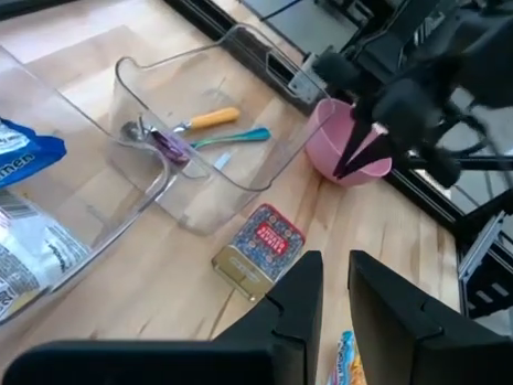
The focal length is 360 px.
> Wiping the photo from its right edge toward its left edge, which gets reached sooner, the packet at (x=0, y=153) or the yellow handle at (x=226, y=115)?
the yellow handle
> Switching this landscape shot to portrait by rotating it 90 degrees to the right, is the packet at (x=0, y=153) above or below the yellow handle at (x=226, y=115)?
above
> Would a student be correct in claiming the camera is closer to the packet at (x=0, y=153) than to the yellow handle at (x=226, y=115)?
yes
